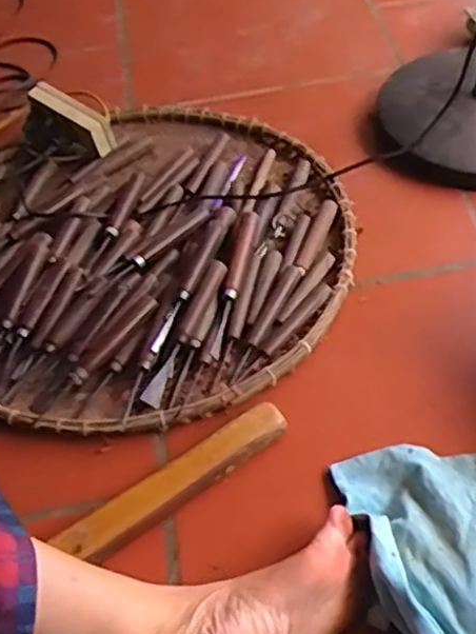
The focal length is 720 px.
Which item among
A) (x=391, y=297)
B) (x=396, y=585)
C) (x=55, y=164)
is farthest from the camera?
(x=55, y=164)

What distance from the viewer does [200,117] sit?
1.067 m

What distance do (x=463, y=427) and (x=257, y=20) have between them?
2.547 feet

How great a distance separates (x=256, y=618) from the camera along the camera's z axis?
0.549 m

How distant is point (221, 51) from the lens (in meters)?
1.161

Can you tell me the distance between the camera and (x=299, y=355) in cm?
75.7

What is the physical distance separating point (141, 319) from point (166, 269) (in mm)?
84

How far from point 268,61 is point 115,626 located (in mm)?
883

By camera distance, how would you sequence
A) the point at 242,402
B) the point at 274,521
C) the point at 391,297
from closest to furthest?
the point at 274,521 → the point at 242,402 → the point at 391,297

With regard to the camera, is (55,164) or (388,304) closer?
(388,304)

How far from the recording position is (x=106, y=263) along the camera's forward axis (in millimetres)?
856

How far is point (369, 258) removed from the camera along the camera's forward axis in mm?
844

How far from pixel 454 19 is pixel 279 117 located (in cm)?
31.3

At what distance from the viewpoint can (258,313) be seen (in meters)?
0.800

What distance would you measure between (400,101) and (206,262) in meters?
0.368

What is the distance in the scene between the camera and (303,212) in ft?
2.958

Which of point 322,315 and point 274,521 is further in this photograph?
point 322,315

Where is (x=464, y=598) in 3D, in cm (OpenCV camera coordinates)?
(17.8, 22.1, 53.9)

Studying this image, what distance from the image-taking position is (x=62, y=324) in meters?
0.802

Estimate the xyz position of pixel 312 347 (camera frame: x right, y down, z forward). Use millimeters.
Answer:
(79, 33, 762)

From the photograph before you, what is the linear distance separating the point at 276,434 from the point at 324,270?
21.9 cm

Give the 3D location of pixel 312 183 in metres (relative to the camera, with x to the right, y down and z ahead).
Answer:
(0.095, -0.166, 0.928)

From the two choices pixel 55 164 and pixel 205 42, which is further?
pixel 205 42
